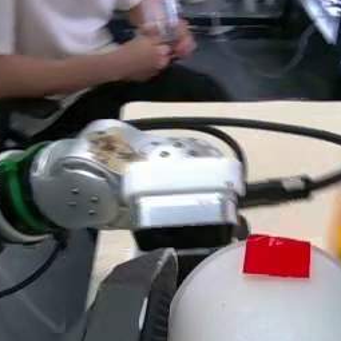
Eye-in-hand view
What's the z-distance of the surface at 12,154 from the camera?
around 0.351 metres

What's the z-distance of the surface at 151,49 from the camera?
around 1.043 metres

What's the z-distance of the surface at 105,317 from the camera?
around 0.075 metres

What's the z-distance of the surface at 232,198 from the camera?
around 0.236 metres

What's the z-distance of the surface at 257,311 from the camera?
around 0.086 metres

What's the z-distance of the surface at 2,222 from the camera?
around 0.345 metres

